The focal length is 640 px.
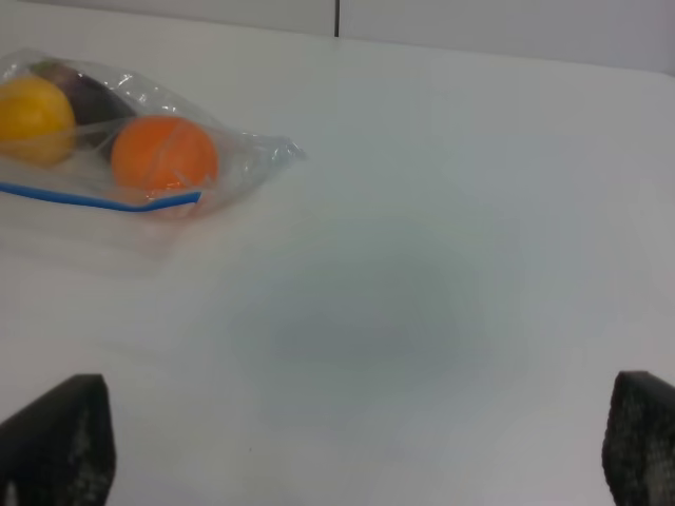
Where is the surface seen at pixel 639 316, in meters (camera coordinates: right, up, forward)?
(0.198, -0.042, 0.429)

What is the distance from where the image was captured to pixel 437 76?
60.3cm

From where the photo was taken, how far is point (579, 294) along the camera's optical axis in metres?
0.44

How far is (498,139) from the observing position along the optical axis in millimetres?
546

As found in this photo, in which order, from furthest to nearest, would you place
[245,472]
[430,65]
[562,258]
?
[430,65] > [562,258] > [245,472]

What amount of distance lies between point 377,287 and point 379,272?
0.043 ft

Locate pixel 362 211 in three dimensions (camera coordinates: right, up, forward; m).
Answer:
(0.017, 0.032, 0.481)

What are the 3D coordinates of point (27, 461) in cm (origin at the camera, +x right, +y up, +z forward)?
(-4.5, -3.0, 9.4)

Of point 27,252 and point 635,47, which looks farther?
point 635,47

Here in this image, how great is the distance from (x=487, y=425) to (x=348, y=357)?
9.0 centimetres

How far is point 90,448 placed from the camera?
0.12 m

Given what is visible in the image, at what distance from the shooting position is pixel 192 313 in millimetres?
411

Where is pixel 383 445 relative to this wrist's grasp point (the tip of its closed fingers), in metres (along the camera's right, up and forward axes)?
(0.022, -0.076, 0.236)

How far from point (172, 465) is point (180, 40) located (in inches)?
16.67

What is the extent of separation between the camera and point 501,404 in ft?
1.24

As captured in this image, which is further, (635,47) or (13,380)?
(635,47)

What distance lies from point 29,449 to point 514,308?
370 mm

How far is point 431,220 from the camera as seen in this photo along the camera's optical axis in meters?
0.48

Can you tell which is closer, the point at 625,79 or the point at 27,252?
the point at 27,252

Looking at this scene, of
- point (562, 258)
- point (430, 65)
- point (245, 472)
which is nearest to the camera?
point (245, 472)

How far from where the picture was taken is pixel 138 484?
1.102 feet

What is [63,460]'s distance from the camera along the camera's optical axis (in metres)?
0.11

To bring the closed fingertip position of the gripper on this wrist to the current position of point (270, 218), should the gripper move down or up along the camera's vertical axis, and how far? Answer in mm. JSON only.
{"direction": "up", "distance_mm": 56}

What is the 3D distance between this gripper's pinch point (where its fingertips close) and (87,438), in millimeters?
48

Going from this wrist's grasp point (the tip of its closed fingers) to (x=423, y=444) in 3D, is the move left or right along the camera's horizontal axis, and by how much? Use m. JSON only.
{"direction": "right", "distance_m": 0.044}

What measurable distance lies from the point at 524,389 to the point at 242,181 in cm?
25.2

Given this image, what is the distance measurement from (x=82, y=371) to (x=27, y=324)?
0.173 feet
